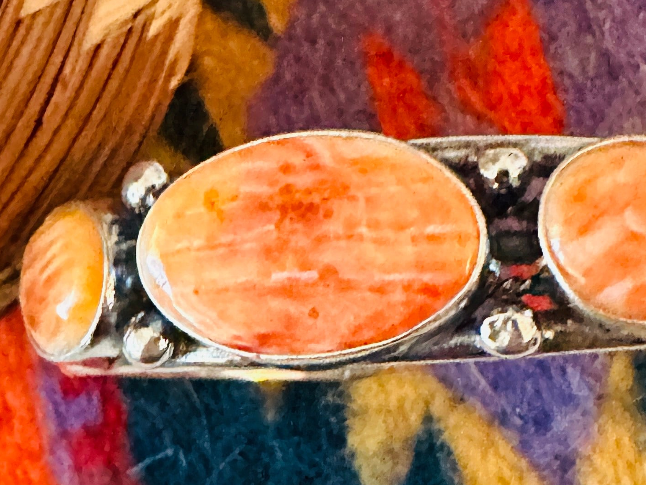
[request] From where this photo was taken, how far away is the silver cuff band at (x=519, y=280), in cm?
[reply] Roughly 14.9 cm.
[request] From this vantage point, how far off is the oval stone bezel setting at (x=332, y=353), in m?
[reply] Around 0.147 m.
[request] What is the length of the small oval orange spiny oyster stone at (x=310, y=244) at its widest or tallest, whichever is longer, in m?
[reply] around 0.023 m
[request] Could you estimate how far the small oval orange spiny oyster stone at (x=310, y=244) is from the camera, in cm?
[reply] Close to 14.7 cm.
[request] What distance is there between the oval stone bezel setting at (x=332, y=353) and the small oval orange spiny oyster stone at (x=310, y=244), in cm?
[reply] Straight line: 0.8 cm.
